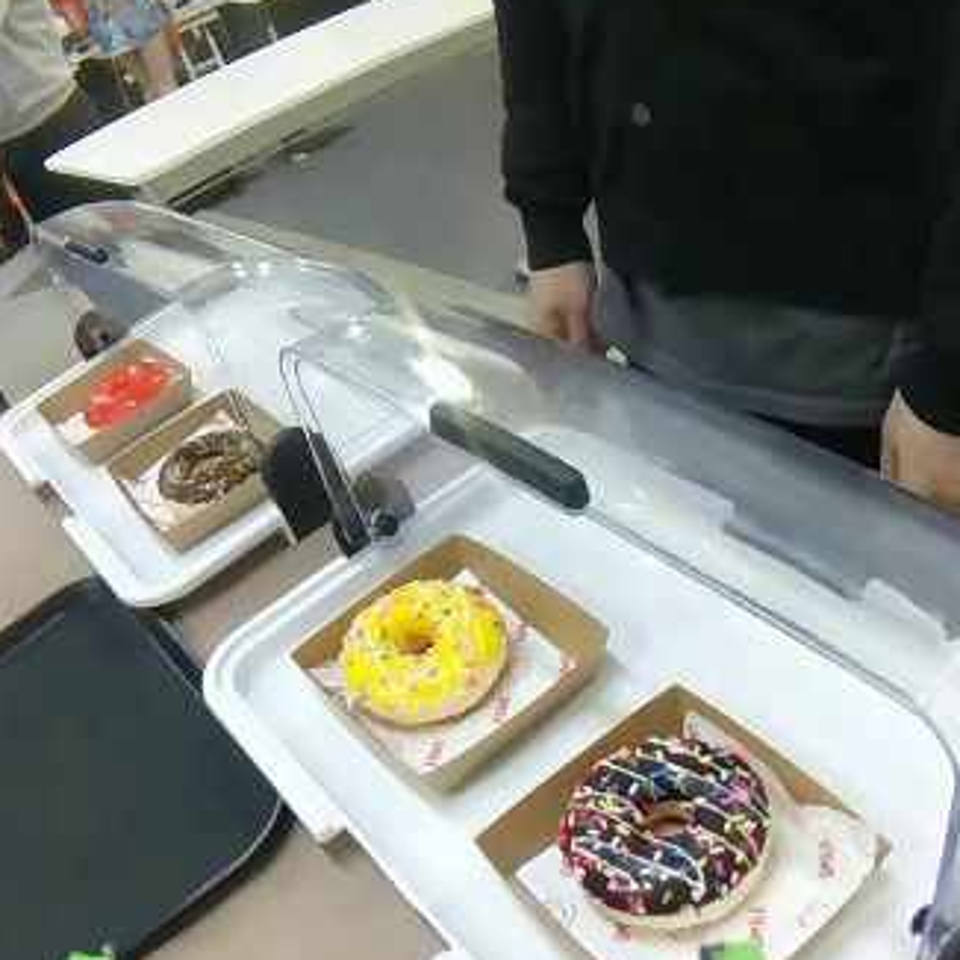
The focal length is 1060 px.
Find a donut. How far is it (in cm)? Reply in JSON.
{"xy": [661, 840], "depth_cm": 43.5}
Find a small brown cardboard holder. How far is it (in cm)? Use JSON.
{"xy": [552, 664], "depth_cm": 57.3}
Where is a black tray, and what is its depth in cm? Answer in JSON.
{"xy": [54, 799], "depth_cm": 65.6}
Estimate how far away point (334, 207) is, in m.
3.66
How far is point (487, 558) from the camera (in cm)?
62.1
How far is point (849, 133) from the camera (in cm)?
53.3
